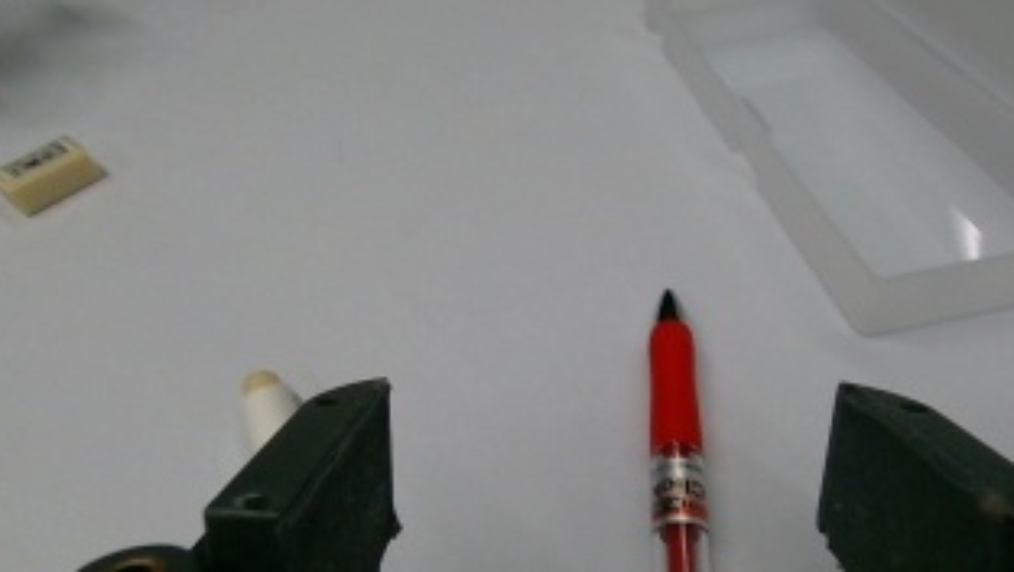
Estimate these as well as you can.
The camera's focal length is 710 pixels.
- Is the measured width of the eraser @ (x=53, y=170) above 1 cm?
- yep
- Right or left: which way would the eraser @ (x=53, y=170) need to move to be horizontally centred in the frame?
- right
